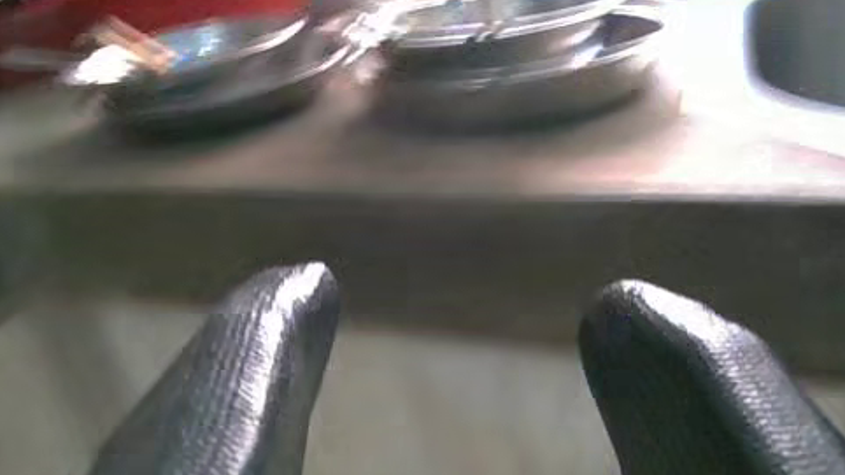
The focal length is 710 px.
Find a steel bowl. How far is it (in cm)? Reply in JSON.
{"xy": [432, 41], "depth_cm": 35.7}
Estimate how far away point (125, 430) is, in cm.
6.3
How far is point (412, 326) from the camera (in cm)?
35.8
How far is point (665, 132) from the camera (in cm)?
33.1
